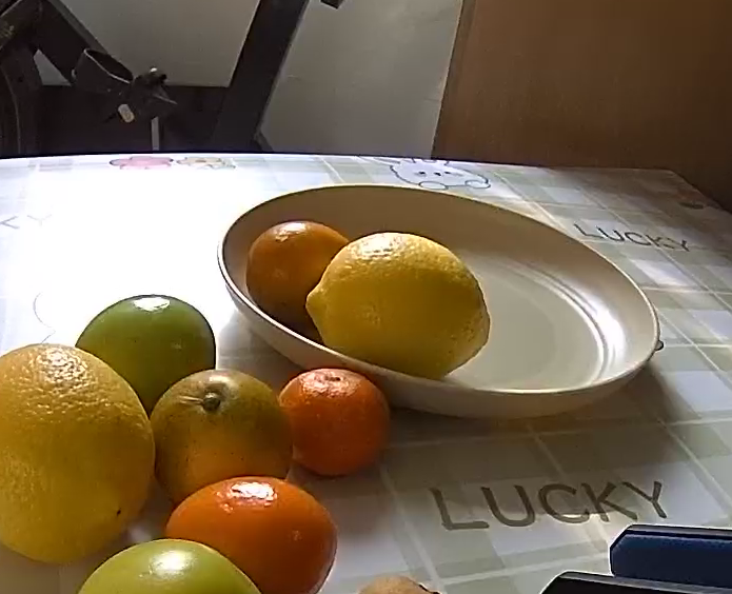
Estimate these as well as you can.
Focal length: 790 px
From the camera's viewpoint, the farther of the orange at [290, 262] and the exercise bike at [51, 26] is the exercise bike.
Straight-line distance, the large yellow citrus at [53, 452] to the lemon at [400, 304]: 0.131 m.
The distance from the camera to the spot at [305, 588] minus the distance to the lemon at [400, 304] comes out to -0.085 m.
